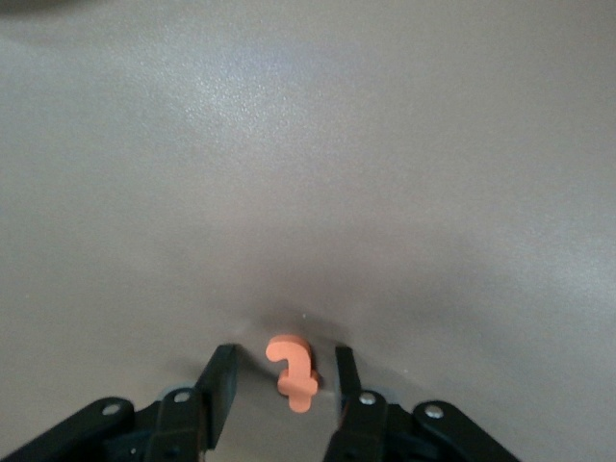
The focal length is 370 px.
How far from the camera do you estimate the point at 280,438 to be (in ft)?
0.530

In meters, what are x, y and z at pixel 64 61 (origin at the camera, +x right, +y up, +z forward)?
(-0.101, 0.070, 0.152)

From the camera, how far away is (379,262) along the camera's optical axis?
152 mm

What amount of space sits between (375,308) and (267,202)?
6.2cm

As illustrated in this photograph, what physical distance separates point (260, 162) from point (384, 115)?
0.053 m

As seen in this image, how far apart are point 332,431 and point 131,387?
90 mm

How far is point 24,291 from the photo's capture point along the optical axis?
0.530ft

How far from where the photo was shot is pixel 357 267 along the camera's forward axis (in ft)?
0.501

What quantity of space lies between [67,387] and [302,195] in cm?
13.5

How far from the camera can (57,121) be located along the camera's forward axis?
0.505 ft

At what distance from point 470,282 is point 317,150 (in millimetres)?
82

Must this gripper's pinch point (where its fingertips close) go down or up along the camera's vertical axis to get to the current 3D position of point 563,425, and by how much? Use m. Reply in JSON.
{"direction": "down", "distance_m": 0.021}

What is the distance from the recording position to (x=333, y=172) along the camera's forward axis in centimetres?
15.0

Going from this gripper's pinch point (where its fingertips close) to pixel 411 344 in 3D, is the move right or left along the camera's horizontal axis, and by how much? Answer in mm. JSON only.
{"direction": "right", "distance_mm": 53}

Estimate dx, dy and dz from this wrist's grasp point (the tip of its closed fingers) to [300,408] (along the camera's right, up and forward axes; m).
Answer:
(0.007, -0.012, -0.013)

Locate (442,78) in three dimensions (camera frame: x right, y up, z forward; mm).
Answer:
(51, 60, 144)

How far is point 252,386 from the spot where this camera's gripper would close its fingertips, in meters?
0.016

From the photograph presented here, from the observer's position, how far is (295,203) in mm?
152

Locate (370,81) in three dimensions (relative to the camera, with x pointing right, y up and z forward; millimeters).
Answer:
(23, 59, 146)

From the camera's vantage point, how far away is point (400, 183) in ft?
0.488

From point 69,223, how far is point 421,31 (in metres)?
0.164

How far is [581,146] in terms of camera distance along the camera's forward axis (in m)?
0.144
